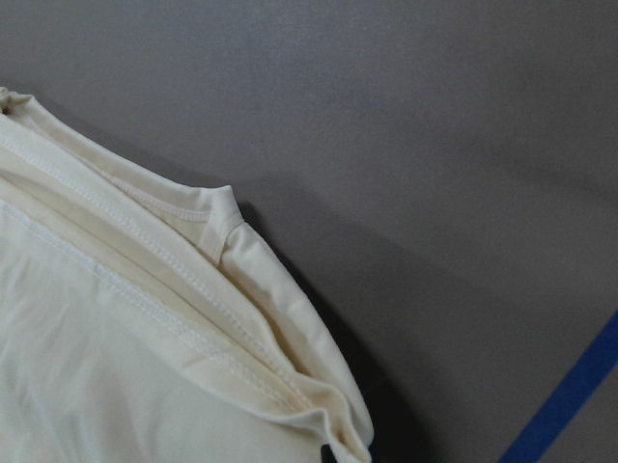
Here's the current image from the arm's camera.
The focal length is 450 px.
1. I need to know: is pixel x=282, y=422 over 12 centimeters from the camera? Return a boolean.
True
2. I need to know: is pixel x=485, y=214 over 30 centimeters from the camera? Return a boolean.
False
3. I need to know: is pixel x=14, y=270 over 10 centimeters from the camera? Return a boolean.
True
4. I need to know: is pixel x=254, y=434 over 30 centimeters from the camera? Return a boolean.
False
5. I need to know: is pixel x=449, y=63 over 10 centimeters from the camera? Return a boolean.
True
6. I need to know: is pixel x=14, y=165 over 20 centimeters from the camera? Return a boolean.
True
